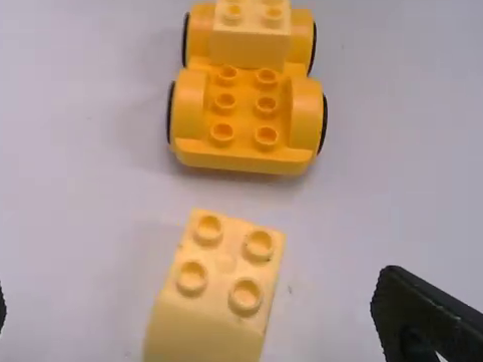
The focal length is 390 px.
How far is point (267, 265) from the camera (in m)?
0.12
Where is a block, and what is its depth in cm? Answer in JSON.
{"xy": [211, 310], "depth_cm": 11.0}
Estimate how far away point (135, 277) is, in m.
0.13
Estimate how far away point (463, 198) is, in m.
0.15
